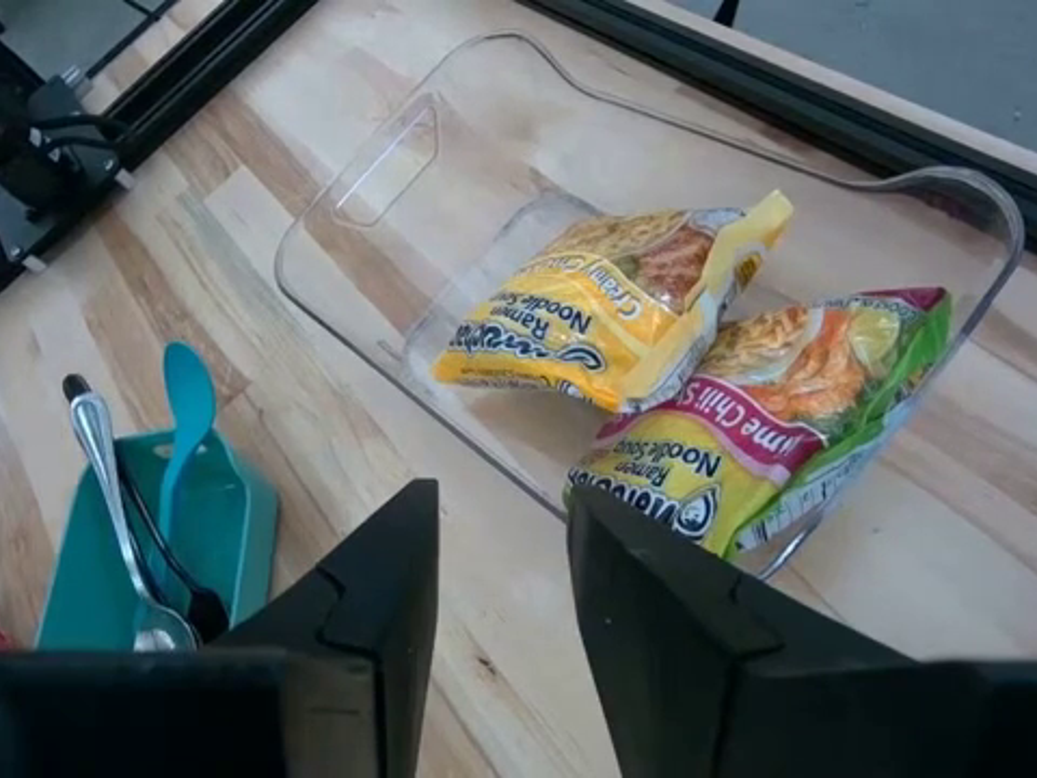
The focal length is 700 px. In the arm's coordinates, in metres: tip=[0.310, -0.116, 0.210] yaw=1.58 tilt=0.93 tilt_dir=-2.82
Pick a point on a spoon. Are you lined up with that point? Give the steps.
Spoon: at (165, 629)
Going straight down, the gripper lands at: (670, 677)
Gap right in the image ~ -0.251 m
Gap up in the image ~ 0.032 m
Image right, in the arm's axes = (cos(yaw), sin(yaw)) = (cos(1.58), sin(1.58)) = (-0.009, 1.000)
Image up, in the arm's axes = (-sin(yaw), cos(yaw)) = (-1.000, -0.009)
Move = gap right * image right + gap up * image up = -0.251 * (-0.009, 1.000) + 0.032 * (-1.000, -0.009) = (-0.030, -0.251) m
Goal = tip + move = (0.310, -0.116) + (-0.030, -0.251) = (0.280, -0.367) m
Distance to move = sqrt((-0.030)**2 + (-0.251)**2) = 0.253 m
Lined up (within 0.02 m)? 0.253 >= 0.02, so no
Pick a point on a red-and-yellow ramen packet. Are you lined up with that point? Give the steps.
Red-and-yellow ramen packet: at (739, 454)
Going straight down, the gripper lands at: (670, 677)
Gap right in the image ~ 0.041 m
Gap up in the image ~ 0.055 m
Image right, in the arm's axes = (cos(yaw), sin(yaw)) = (cos(1.58), sin(1.58)) = (-0.009, 1.000)
Image up, in the arm's axes = (-sin(yaw), cos(yaw)) = (-1.000, -0.009)
Move = gap right * image right + gap up * image up = 0.041 * (-0.009, 1.000) + 0.055 * (-1.000, -0.009) = (-0.055, 0.041) m
Goal = tip + move = (0.310, -0.116) + (-0.055, 0.041) = (0.255, -0.075) m
Distance to move = sqrt((-0.055)**2 + 0.041**2) = 0.069 m
Lined up (within 0.02 m)? 0.069 >= 0.02, so no
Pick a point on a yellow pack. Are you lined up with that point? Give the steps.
Yellow pack: at (597, 325)
Going straight down, the gripper lands at: (670, 677)
Gap right in the image ~ -0.001 m
Gap up in the image ~ 0.122 m
Image right, in the arm's axes = (cos(yaw), sin(yaw)) = (cos(1.58), sin(1.58)) = (-0.009, 1.000)
Image up, in the arm's axes = (-sin(yaw), cos(yaw)) = (-1.000, -0.009)
Move = gap right * image right + gap up * image up = -0.001 * (-0.009, 1.000) + 0.122 * (-1.000, -0.009) = (-0.122, -0.002) m
Goal = tip + move = (0.310, -0.116) + (-0.122, -0.002) = (0.188, -0.118) m
Distance to move = sqrt((-0.122)**2 + (-0.002)**2) = 0.122 m
Lined up (within 0.02 m)? 0.122 >= 0.02, so no
